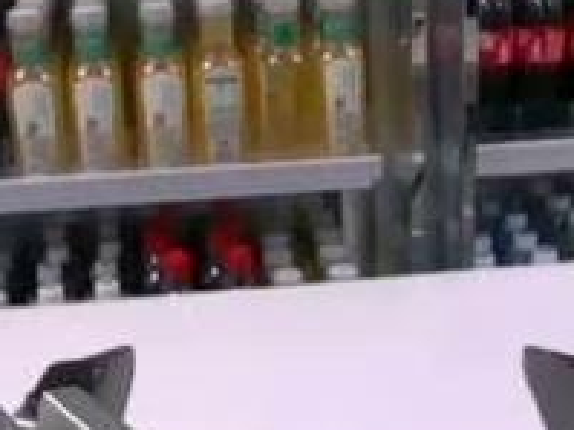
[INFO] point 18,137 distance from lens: 1096mm
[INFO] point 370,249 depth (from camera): 1366mm
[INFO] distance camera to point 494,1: 1143mm
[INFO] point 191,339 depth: 560mm
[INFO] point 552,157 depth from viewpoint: 1191mm
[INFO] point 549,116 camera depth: 1205mm
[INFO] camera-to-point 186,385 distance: 511mm
